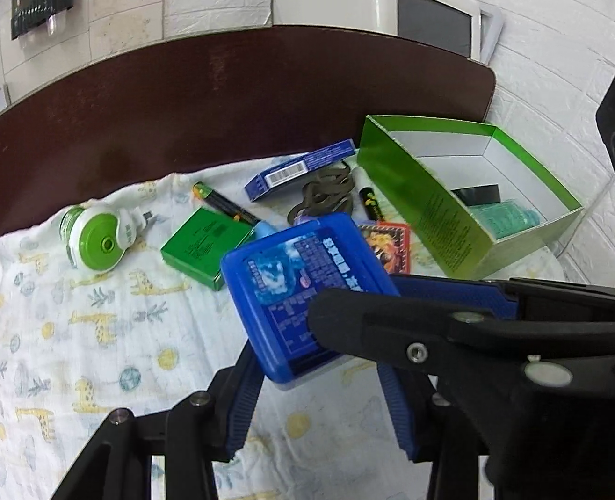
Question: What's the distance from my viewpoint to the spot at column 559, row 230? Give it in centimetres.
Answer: Roughly 27.7 centimetres

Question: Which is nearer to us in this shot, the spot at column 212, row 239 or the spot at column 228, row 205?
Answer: The spot at column 212, row 239

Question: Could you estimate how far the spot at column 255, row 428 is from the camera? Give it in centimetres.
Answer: Roughly 15.2 centimetres

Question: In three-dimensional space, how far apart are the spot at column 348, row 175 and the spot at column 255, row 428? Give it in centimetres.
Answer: Roughly 23.9 centimetres

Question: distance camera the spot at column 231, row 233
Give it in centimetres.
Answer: Roughly 23.3 centimetres

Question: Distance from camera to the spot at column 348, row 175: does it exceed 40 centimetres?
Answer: Nope

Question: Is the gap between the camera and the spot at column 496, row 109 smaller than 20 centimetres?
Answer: Nope

